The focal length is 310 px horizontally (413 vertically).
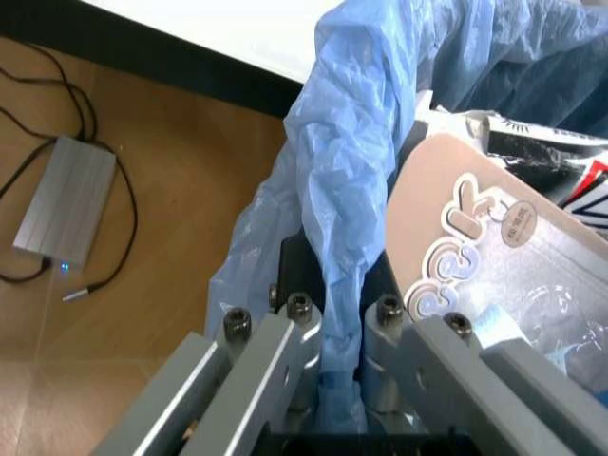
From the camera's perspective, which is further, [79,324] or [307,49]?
[79,324]

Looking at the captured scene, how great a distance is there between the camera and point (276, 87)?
18.3 cm

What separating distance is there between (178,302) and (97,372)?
0.705 ft

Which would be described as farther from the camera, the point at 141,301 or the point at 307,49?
the point at 141,301

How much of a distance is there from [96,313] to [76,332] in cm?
5.0

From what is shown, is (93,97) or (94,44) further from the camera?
(93,97)

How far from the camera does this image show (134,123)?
94.8 cm

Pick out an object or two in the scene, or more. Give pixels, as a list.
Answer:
- flat clear package (494, 275)

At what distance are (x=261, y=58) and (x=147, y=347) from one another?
765mm

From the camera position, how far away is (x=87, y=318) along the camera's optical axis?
737mm

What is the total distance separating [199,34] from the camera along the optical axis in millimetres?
154

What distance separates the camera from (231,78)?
0.580 feet

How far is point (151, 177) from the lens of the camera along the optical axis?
918 mm

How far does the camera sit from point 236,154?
1078mm

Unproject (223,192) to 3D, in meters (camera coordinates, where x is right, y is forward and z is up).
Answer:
(-0.254, 1.011, 0.091)

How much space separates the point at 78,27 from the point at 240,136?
99.4 centimetres

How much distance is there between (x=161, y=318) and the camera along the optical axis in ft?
2.65

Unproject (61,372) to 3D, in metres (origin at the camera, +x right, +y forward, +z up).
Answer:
(-0.536, 0.680, -0.241)
